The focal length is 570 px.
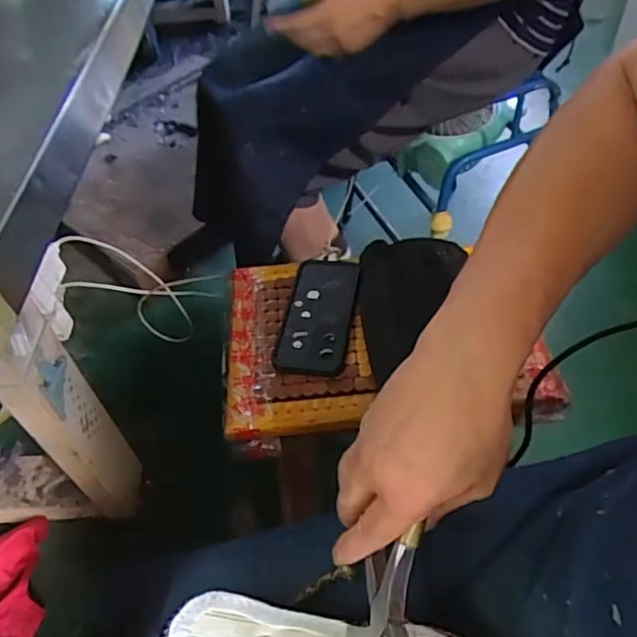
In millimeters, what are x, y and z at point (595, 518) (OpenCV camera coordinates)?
(172, 124, 355)

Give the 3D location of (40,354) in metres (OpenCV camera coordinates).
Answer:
(-0.345, 0.045, 0.710)

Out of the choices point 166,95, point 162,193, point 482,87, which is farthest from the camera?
point 166,95

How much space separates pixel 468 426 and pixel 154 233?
122.3 cm

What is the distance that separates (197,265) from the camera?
139.5cm

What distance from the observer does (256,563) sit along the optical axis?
17.65 inches

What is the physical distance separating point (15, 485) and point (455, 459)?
911 mm

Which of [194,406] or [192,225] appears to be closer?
[194,406]

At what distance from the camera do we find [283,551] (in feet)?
1.477

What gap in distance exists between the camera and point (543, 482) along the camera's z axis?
0.417 meters

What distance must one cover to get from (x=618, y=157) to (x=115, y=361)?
3.576 feet

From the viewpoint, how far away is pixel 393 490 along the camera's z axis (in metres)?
0.311

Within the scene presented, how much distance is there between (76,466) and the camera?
32.51 inches

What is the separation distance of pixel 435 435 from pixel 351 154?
2.418 ft

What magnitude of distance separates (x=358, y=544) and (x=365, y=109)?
0.723 m

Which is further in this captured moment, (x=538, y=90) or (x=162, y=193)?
(x=162, y=193)

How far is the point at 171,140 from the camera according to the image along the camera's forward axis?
66.27 inches

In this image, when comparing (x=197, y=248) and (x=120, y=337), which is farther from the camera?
(x=197, y=248)

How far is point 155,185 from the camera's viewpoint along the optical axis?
1.583m

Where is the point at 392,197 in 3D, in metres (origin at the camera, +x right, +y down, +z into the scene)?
(0.181, -0.298, 1.409)

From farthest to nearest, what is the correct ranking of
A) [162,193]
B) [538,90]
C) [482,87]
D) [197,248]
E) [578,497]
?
[162,193], [197,248], [538,90], [482,87], [578,497]

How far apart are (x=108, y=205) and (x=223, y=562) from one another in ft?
3.857

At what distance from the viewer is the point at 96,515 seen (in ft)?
3.228
